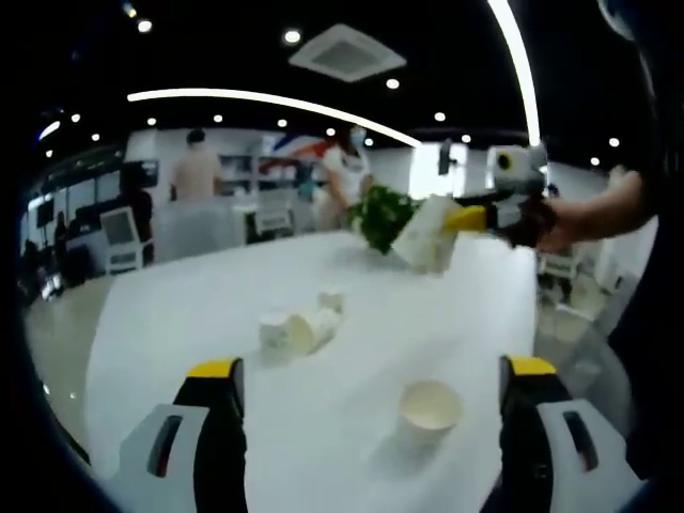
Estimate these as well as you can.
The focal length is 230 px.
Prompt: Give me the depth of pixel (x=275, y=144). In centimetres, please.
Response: 464.3 cm

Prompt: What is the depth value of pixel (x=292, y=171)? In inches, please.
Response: 199.2 in

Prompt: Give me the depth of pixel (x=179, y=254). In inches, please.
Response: 30.9 in

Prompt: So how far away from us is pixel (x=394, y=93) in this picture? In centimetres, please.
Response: 330.3 cm

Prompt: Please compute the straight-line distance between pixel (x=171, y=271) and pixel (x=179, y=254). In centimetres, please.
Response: 19.3 cm

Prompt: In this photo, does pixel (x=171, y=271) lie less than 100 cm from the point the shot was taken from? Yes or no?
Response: yes

